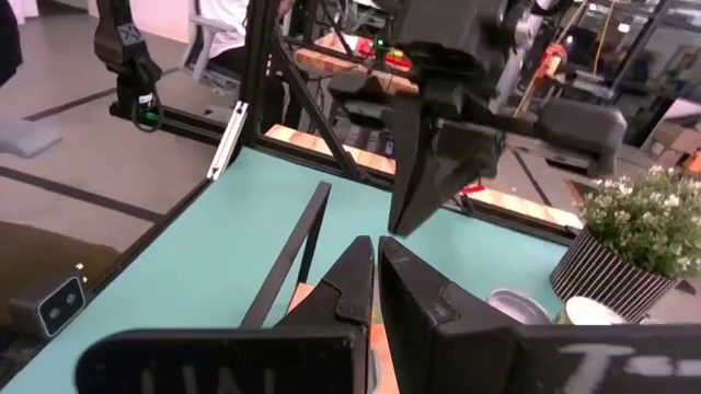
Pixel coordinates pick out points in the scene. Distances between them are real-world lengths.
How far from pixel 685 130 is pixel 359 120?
5.439m

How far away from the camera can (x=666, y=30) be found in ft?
12.625

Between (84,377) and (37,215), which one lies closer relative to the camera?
(84,377)

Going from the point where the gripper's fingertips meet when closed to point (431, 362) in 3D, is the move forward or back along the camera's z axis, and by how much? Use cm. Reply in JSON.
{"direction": "back", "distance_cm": 4.9}

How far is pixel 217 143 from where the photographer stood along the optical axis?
2.294ft

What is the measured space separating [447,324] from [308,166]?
0.670 metres

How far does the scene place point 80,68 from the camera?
8.363 feet

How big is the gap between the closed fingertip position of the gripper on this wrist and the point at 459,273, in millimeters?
485

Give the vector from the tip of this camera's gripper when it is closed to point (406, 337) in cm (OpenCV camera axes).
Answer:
(0.2, 1.1, -3.4)

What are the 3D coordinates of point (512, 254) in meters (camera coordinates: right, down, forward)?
(0.291, 0.103, 0.635)

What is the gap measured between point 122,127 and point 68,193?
0.681 metres

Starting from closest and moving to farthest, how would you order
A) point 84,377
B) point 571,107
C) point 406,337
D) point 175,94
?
point 84,377 < point 406,337 < point 571,107 < point 175,94

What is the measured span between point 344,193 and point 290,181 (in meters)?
0.101

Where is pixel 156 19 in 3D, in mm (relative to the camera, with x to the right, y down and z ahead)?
(-2004, -1858, 3723)

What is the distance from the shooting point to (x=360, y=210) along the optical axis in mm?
634

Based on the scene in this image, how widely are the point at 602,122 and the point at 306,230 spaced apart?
0.632ft

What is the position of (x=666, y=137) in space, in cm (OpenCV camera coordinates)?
(376.2, -69.9, 419.3)

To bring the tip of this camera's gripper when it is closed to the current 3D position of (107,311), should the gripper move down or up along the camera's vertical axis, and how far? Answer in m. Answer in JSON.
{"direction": "down", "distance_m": 0.098}

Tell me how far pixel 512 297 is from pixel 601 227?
0.881 ft

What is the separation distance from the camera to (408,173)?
225 millimetres

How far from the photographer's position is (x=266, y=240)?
508 millimetres

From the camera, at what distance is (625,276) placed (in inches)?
19.32

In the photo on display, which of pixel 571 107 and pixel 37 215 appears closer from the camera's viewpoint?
pixel 571 107

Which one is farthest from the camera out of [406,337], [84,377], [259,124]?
[259,124]

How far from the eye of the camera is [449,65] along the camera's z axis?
202mm

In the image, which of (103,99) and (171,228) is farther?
(103,99)

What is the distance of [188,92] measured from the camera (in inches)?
110.10
